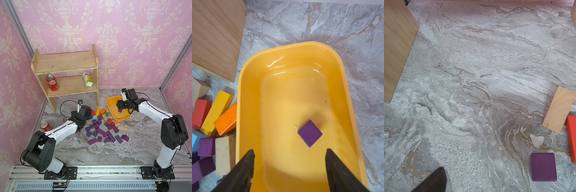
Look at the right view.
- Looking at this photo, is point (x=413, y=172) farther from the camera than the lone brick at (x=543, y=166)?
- Yes
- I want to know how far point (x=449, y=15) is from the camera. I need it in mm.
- 382 millimetres
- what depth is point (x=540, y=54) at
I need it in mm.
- 258 millimetres
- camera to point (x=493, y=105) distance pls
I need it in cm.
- 24.1 centimetres
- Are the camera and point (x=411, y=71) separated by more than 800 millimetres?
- No
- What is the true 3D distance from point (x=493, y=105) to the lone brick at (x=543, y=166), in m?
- 0.119 metres
